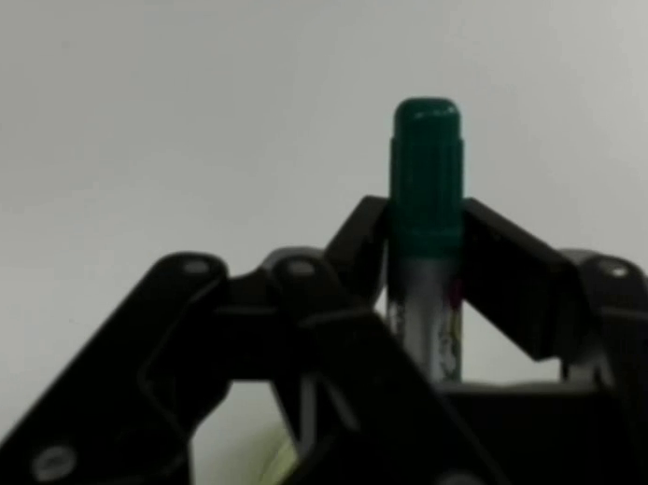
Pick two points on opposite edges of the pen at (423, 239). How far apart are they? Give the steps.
Actual span ≈ 1.6 cm
Opposite edges: (390, 239), (462, 241)
Span in pixels = √((462 - 390)² + (241 - 239)²) = 72 px
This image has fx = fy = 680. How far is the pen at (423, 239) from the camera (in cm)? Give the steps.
Distance = focal length × actual span / span in pixels = 680 × 1.6 / 72 = 15.1 cm
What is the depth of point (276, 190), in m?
0.283
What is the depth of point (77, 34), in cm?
29.6
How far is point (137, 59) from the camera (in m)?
0.295
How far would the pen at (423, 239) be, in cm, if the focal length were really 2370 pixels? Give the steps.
Distance = focal length × actual span / span in pixels = 2370 × 1.6 / 72 = 52.7 cm
